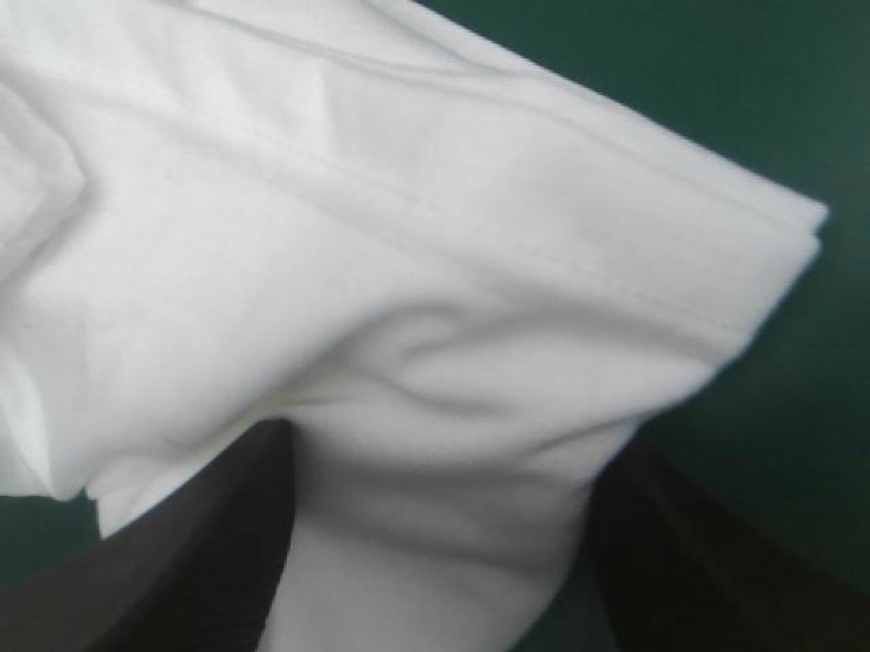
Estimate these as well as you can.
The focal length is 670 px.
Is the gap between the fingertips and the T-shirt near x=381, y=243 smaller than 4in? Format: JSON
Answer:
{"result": true}
